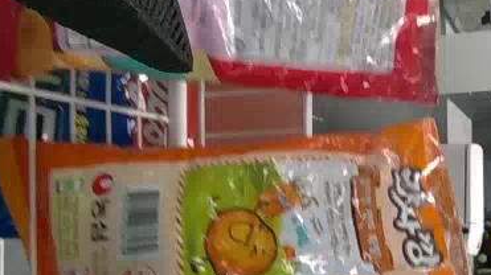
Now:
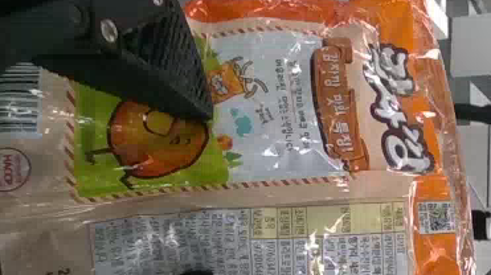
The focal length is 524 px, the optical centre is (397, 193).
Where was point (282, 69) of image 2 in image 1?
[329, 189]
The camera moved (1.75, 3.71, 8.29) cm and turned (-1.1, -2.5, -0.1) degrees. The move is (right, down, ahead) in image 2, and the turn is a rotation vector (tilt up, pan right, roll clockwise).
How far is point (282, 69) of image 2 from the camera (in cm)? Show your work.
Match in image 1: (329, 189)
Lens distortion: small
With the camera's turn undone = (329, 189) rotated by (1.1, 2.5, 0.1) degrees = (352, 179)
Disparity in y = 179 - 69 = 110 px
Pixels from centre = 179 - 193 = -14 px
Depth = (focal length * move down - pixels from centre * move ahead) / disparity = (524 * 3.71 - (-14) * 8.29) / 110 = (1944.04 - (-116.06)) / 110 = 2060.1 / 110 = 18.7 cm
